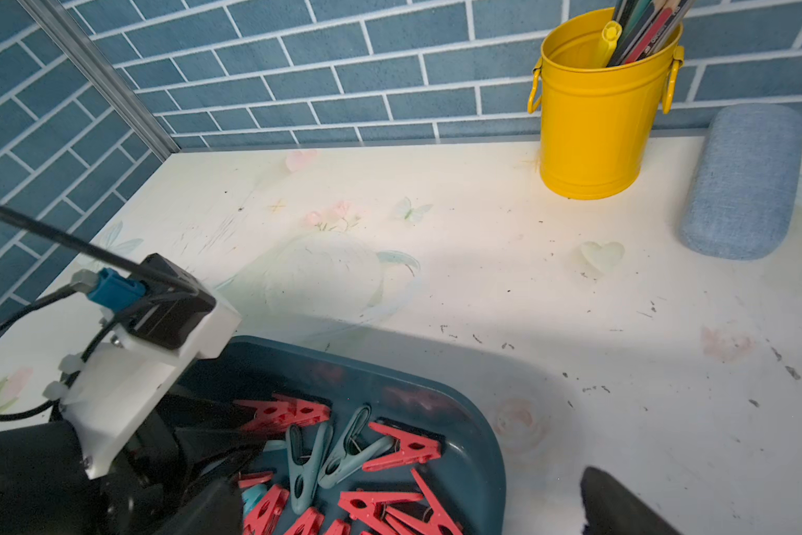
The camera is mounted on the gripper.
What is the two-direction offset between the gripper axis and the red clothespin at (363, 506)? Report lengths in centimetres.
2.8 left; 14.5 down
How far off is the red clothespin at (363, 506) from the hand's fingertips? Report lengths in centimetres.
17.4
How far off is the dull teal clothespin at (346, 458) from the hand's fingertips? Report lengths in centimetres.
17.7
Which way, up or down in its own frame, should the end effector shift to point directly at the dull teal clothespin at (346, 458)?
down
